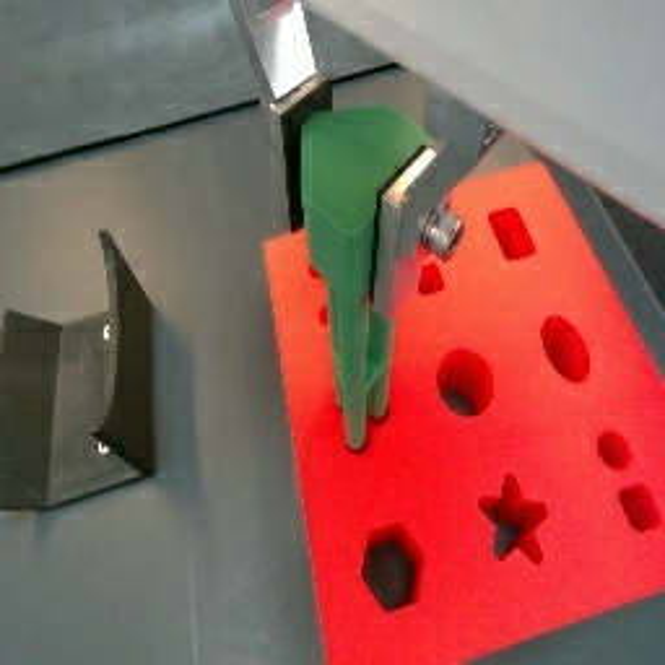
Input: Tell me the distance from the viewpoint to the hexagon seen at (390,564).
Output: Approximately 26.5 cm
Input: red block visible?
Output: Yes
